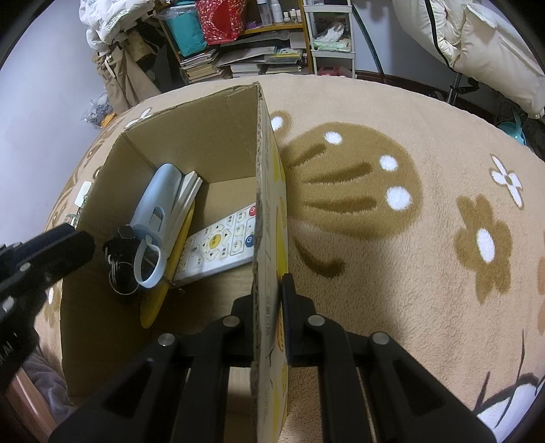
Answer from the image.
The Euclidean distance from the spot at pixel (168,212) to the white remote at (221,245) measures 7.0 cm.
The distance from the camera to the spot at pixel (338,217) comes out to 18.6 cm.
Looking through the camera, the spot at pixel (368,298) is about 15.0 cm away.
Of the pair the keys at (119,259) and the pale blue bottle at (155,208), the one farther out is the pale blue bottle.
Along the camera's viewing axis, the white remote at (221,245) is 13.6 cm out.
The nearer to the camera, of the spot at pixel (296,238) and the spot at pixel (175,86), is the spot at pixel (296,238).
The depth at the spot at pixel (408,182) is 18.5 cm.
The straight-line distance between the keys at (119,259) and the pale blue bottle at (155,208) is 5.2 cm.
